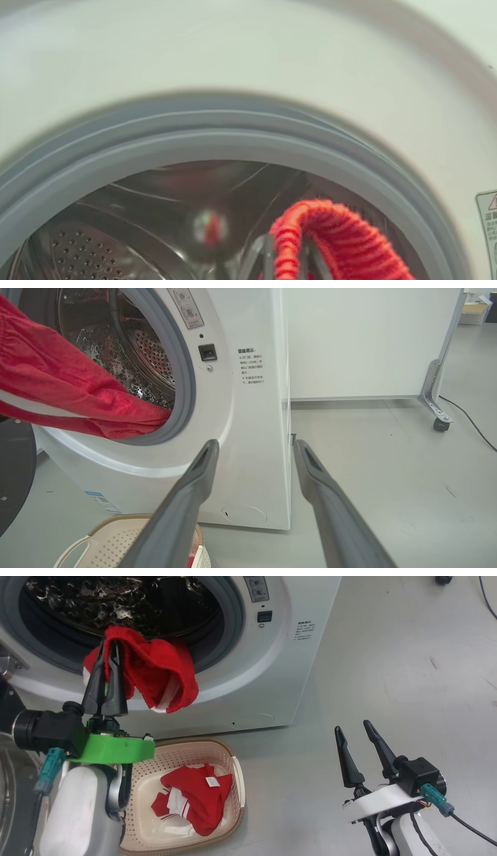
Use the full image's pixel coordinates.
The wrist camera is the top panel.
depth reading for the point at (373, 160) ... 18.1 cm.
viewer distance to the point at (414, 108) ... 18.3 cm.
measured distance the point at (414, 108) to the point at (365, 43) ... 3.9 cm.
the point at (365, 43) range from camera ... 17.7 cm.
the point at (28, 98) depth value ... 16.4 cm.
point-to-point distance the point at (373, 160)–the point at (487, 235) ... 8.5 cm.
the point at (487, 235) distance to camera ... 20.0 cm.
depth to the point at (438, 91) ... 18.4 cm.
